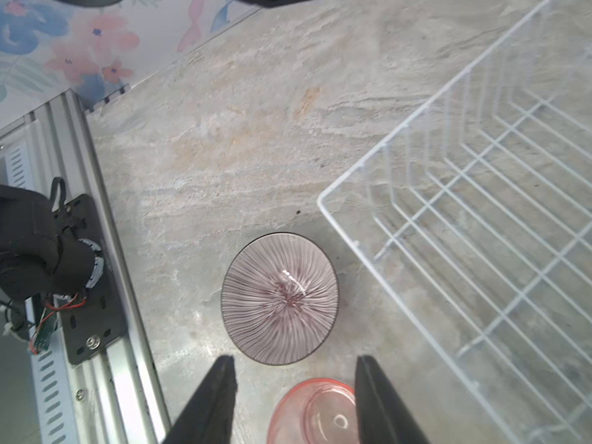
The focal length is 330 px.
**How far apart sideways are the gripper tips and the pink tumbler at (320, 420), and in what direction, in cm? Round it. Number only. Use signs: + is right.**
+3

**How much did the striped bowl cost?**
I can't tell the bowl's price from the photo.

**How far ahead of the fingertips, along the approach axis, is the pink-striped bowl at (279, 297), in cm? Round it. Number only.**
20

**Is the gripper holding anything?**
No, its fingers are apart and don't appear to be holding anything.

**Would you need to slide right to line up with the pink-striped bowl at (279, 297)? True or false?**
False.

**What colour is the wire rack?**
White

